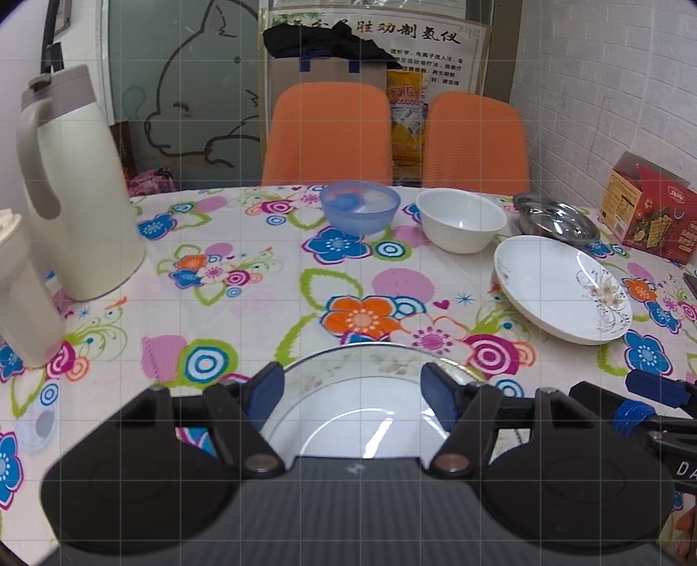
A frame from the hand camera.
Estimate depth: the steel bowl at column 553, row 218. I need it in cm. 42.7
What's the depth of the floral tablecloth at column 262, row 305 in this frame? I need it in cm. 29.4
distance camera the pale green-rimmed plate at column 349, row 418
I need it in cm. 21.2
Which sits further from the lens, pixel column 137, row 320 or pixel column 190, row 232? pixel column 190, row 232
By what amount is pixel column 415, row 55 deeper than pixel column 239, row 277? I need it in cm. 74.0
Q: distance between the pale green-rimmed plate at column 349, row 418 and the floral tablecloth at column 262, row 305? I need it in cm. 13.9
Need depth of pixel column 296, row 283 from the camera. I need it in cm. 32.1
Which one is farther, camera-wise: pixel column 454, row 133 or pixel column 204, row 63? pixel column 204, row 63
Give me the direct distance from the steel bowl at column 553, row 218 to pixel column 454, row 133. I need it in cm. 56.7
